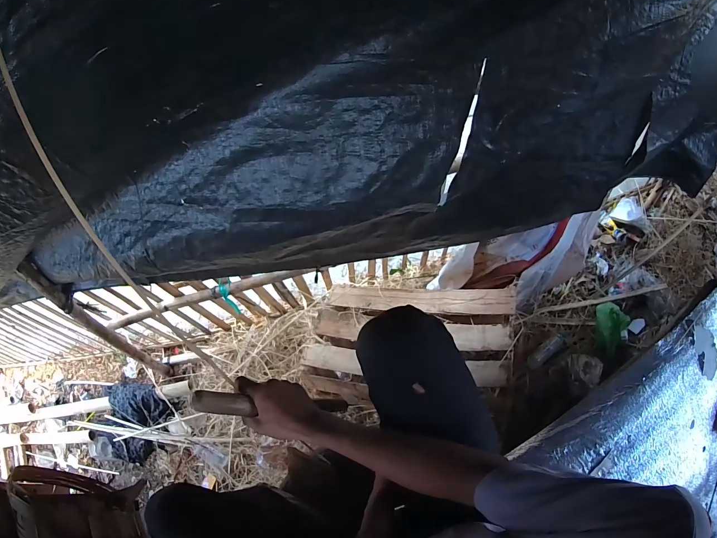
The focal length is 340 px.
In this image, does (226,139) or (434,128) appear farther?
(226,139)

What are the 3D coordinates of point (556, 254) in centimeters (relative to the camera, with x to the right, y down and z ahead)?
(65.7, -3.7, 100.2)

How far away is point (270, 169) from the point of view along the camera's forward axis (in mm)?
478

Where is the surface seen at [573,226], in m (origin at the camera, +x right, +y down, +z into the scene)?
(0.692, -0.122, 0.943)

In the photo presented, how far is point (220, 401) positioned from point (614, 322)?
4.292 feet

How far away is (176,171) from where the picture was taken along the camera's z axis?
50.9 cm

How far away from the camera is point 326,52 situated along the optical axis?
379mm

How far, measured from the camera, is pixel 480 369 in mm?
845

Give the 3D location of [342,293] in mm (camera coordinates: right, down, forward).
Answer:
(-53, 80, 1117)

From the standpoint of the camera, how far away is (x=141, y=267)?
626 millimetres

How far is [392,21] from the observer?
0.341 m

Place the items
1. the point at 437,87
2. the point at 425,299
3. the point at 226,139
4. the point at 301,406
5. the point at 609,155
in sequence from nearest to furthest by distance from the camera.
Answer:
the point at 437,87 → the point at 301,406 → the point at 226,139 → the point at 609,155 → the point at 425,299

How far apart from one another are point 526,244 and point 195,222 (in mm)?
925

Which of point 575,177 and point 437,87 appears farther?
point 575,177

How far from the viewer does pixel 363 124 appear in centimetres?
42.2

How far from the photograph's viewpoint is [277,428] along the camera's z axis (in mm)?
400

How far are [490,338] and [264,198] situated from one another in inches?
28.71

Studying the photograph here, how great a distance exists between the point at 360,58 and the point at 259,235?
0.321 metres

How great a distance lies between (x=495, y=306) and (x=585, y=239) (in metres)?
0.454

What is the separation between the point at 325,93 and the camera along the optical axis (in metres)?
0.417

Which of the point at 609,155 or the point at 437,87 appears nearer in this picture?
the point at 437,87

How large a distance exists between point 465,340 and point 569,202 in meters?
0.468

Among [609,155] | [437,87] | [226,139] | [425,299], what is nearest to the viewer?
[437,87]
